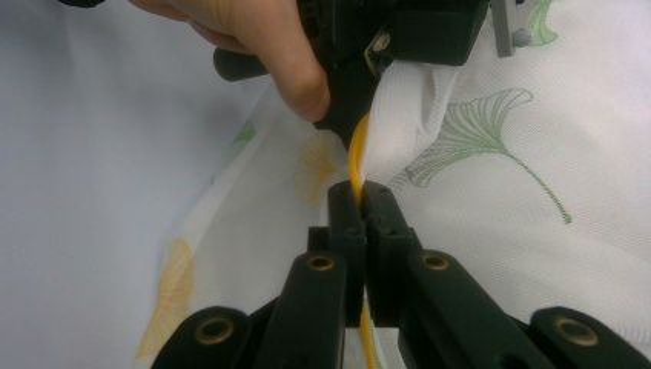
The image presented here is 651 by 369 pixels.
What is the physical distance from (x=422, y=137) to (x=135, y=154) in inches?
6.63

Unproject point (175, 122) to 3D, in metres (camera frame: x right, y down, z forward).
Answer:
(-0.097, -0.040, 0.216)

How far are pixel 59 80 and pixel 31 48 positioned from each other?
0.026 metres

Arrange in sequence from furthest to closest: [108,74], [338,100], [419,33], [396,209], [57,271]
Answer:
[108,74] → [57,271] → [338,100] → [419,33] → [396,209]

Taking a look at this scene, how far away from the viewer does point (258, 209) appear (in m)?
0.216

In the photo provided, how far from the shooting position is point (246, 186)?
0.218m

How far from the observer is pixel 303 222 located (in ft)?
0.699

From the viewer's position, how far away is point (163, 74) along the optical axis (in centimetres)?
22.3

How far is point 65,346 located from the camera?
6.58 inches

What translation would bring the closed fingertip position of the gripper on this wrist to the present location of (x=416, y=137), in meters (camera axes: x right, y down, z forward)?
(0.030, -0.026, 0.027)

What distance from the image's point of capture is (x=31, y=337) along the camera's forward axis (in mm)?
164

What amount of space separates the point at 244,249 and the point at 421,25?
155mm

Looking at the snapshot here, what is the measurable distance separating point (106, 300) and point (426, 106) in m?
0.189

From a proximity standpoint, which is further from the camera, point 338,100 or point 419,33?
point 338,100

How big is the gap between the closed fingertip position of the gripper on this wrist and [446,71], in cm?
6.9

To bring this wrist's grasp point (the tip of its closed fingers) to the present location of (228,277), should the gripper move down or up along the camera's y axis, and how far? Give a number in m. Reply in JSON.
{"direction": "down", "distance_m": 0.049}

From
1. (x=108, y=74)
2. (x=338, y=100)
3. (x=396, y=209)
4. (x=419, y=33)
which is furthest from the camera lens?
(x=108, y=74)

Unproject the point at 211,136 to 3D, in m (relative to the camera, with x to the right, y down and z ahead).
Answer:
(-0.075, -0.032, 0.221)

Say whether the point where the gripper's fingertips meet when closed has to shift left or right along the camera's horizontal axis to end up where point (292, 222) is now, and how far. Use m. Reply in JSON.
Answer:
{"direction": "left", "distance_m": 0.029}

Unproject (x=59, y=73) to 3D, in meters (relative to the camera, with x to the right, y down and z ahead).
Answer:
(-0.162, -0.068, 0.203)

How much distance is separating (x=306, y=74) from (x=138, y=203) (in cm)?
13.5

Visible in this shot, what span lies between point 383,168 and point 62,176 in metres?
0.180

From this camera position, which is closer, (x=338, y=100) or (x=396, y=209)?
(x=396, y=209)

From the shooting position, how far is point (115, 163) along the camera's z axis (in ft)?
0.649

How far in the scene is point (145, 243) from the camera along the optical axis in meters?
0.191

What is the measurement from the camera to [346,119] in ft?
0.509
